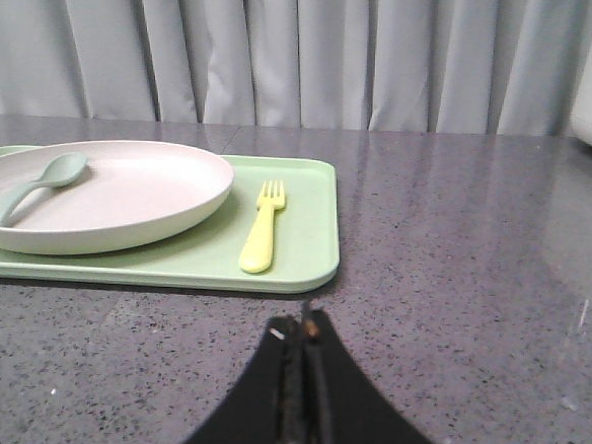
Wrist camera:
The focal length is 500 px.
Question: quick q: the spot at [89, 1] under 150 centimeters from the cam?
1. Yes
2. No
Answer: 1.

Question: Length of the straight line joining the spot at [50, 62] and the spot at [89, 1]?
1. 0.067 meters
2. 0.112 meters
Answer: 2.

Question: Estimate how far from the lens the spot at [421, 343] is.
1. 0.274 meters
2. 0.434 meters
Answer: 1.

